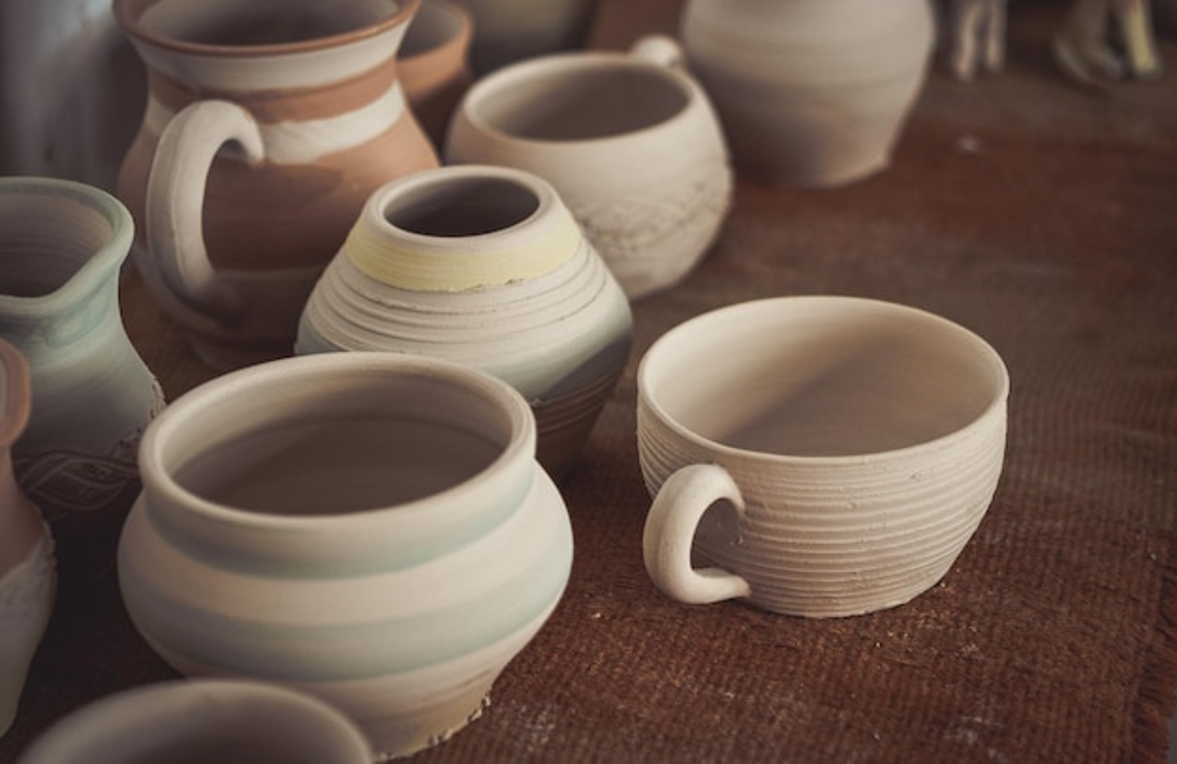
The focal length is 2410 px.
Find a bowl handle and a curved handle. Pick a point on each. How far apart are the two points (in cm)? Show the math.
Bowl handle: pixel (681, 533), depth ≈ 71.1 cm
Curved handle: pixel (188, 202), depth ≈ 82.5 cm
Offset in the image plane ≈ 19.6 cm
Depth offset = 82.5 - 71.1 = 11.4 cm
Total distance = sqrt(offset in the image plane^2 + depth offset^2) = sqrt(19.6^2 + 11.4^2) = 22.7 cm
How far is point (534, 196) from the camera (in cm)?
82.0
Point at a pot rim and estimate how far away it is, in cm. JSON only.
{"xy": [824, 461], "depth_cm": 71.7}
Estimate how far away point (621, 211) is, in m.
0.94
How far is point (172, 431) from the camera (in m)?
0.69
